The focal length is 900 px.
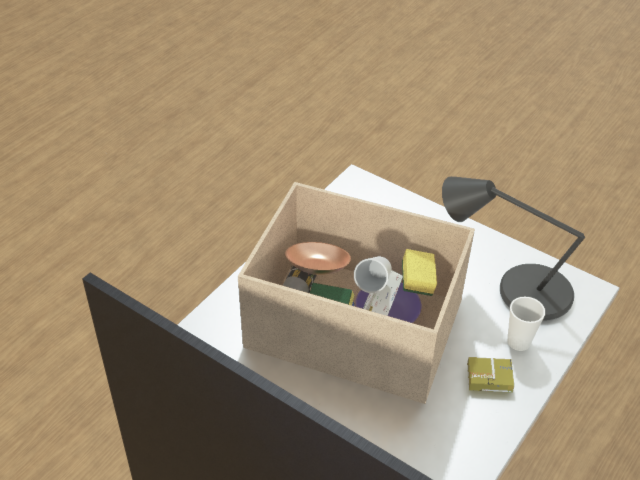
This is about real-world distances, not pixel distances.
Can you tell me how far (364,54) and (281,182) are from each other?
1.013 metres

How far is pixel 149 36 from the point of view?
4.384m

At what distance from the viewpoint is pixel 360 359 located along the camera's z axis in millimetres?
1775

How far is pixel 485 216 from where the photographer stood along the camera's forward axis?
3.496 m

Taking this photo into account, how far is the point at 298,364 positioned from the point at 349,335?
17.7cm

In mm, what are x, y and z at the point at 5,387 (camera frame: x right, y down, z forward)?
(-1012, 475, 2884)

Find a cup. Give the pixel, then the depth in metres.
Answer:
(372, 274), 1.850 metres

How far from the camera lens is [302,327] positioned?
1.773 meters

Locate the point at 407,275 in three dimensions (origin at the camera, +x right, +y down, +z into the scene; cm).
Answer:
(17.8, 7.2, 182.3)

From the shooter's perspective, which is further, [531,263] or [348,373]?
[531,263]

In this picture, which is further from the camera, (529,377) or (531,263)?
(531,263)

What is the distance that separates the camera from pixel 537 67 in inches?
167.01

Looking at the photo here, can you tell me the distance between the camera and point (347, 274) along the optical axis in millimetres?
2044

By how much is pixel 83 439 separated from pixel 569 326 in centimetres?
156.0

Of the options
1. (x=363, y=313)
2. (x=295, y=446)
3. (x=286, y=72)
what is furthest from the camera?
(x=286, y=72)

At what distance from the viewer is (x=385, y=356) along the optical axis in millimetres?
1740

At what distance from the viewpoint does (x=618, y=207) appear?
3545mm

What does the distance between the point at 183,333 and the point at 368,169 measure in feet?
7.401
